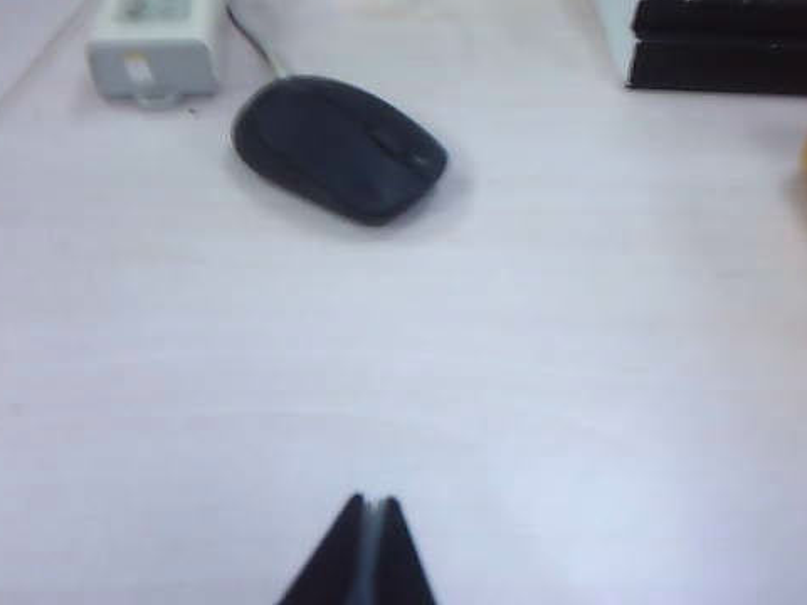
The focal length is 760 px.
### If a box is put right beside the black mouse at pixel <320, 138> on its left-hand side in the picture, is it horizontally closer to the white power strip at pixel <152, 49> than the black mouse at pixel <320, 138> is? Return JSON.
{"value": "yes"}

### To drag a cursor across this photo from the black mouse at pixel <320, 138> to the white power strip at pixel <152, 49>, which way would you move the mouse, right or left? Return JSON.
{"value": "left"}

